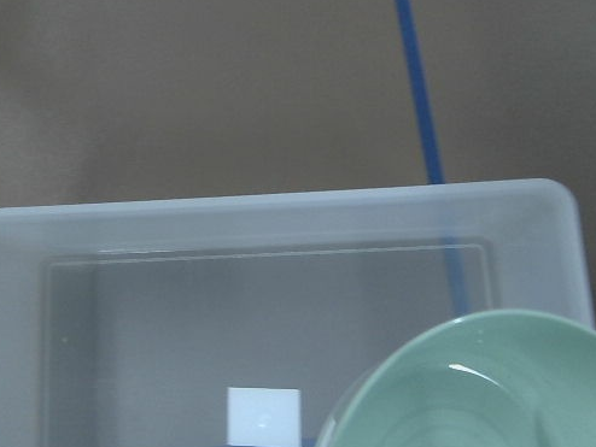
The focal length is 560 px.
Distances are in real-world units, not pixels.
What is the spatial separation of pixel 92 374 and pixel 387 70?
0.286 m

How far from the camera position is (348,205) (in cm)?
28.6

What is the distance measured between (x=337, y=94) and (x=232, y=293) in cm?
15.4

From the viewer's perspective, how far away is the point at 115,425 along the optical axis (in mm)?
357

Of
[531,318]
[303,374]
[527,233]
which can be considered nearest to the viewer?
[531,318]

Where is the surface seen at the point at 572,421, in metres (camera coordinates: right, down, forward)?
(0.100, 0.072, 0.208)

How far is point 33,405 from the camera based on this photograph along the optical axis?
362 millimetres

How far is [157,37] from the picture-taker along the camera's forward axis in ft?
1.337

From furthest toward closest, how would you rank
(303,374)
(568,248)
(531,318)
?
(303,374) → (568,248) → (531,318)

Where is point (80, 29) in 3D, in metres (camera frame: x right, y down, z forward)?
(-0.163, -0.145, 0.413)

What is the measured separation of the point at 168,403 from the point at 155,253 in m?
0.098

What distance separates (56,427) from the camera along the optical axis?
360 millimetres

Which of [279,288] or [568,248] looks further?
[279,288]

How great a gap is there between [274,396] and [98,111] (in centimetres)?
23.5

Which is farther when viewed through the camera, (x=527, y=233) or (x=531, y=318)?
(x=527, y=233)

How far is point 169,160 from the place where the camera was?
38.9 cm

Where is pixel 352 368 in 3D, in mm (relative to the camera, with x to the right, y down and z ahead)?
(34, 91, 354)

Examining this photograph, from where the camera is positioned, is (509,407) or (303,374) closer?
(509,407)

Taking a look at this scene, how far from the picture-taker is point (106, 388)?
362 millimetres

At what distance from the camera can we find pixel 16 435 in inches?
13.71

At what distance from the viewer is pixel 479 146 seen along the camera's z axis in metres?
0.377

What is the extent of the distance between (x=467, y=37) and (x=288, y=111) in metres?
0.132

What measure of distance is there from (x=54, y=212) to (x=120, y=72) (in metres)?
0.161
